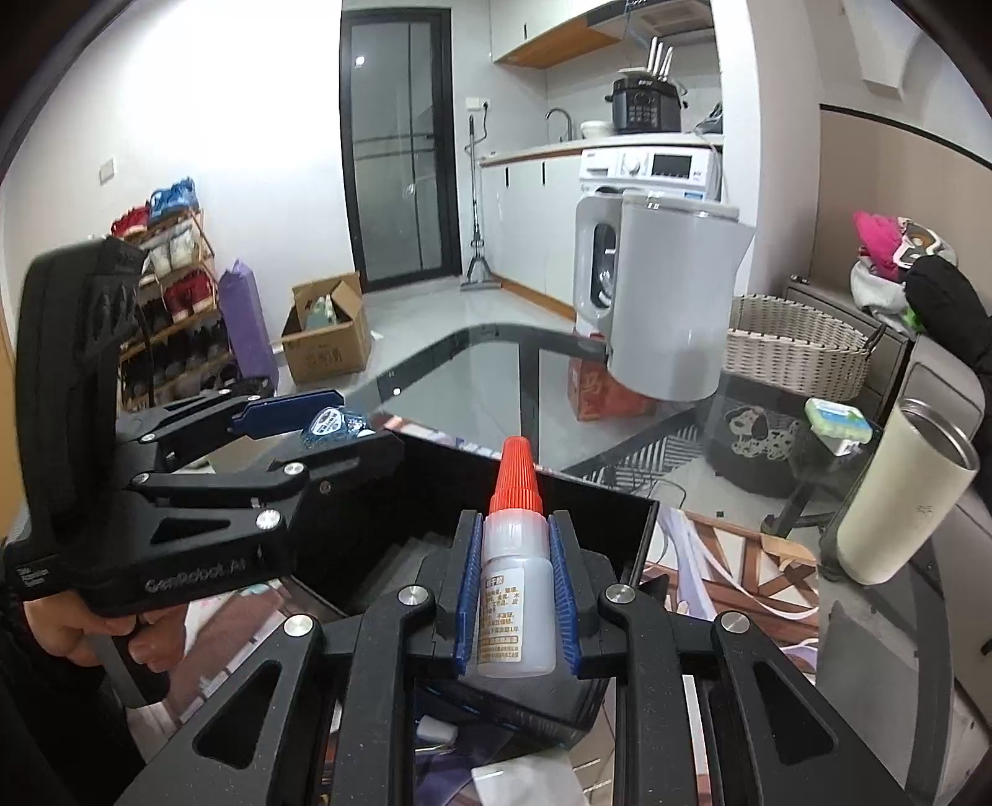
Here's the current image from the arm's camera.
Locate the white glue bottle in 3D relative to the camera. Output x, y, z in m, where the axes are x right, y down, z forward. (0.000, 0.053, 0.083)
